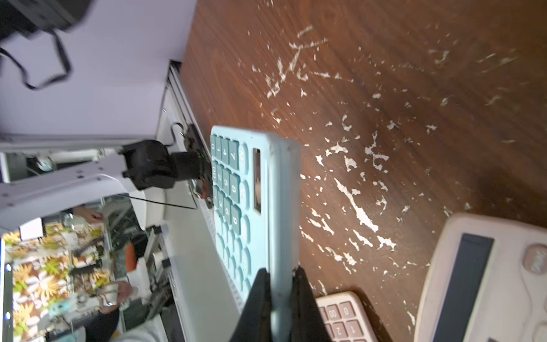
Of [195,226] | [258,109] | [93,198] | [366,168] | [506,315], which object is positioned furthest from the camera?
[195,226]

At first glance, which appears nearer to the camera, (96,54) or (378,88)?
(378,88)

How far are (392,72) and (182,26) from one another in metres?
0.555

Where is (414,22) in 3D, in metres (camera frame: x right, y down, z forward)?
(0.121, -0.119, 0.176)

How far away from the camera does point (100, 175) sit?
381 mm

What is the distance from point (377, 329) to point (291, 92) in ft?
0.928

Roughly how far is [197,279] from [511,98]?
69.0 cm

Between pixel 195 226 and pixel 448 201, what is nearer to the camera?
pixel 448 201

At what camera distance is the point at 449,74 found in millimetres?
164

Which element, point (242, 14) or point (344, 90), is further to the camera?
point (242, 14)

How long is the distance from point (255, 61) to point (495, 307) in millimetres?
364

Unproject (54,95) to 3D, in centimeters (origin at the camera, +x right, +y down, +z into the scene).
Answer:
(-55.9, -18.0, 54.6)

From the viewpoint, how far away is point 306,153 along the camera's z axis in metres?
0.285

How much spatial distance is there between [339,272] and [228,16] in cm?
43.0

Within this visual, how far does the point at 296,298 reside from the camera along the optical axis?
2.77 inches

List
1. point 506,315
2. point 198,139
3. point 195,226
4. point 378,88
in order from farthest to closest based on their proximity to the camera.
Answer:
point 195,226 > point 198,139 > point 378,88 > point 506,315

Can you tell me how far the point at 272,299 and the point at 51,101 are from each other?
775 millimetres

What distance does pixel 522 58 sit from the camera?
13.6cm

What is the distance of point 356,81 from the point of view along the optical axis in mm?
221

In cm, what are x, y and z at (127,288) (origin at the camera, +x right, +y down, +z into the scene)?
(-55.6, 41.6, 83.9)

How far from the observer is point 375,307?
0.239m

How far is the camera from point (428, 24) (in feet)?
0.556

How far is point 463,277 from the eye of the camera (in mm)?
149
